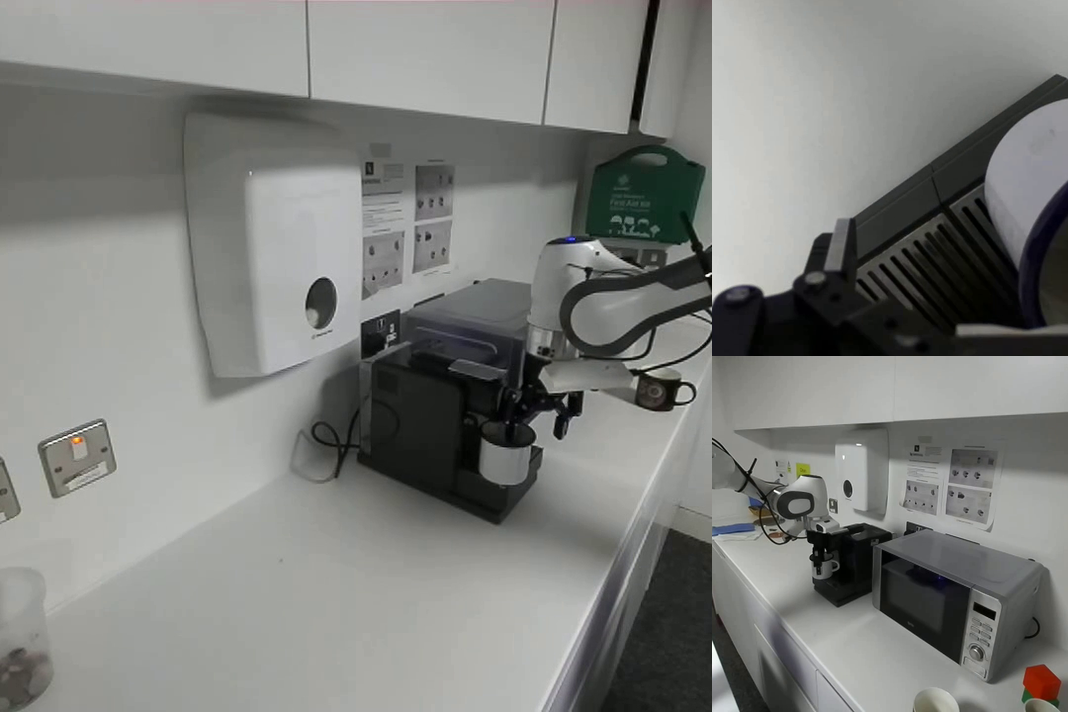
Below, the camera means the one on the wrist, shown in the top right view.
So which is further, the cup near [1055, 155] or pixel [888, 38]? Pixel [888, 38], by depth.
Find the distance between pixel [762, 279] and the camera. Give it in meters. Maybe 0.314 m.
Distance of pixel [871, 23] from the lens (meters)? I'd estimate 0.253 m.
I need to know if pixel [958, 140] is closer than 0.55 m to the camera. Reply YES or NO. YES
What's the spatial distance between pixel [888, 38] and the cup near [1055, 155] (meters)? Around 0.144 m.
